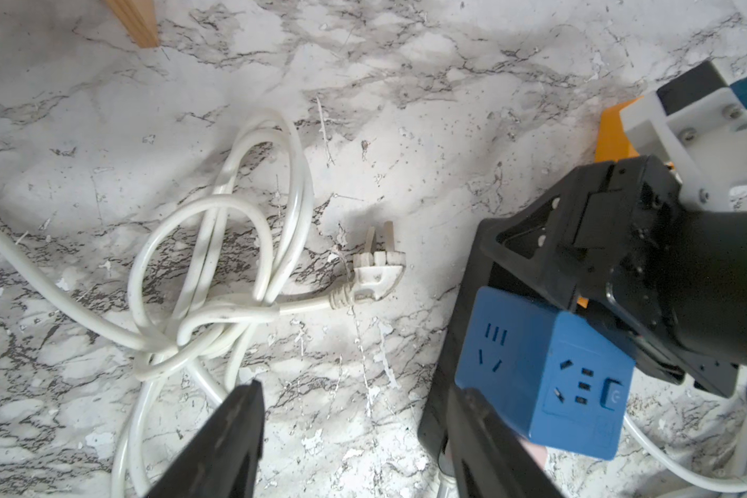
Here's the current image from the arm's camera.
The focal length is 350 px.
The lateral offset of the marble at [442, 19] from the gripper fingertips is 2.8 in right.
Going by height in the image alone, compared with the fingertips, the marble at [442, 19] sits higher.
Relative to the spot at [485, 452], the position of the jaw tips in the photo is higher.
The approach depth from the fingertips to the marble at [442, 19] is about 9.8 in.
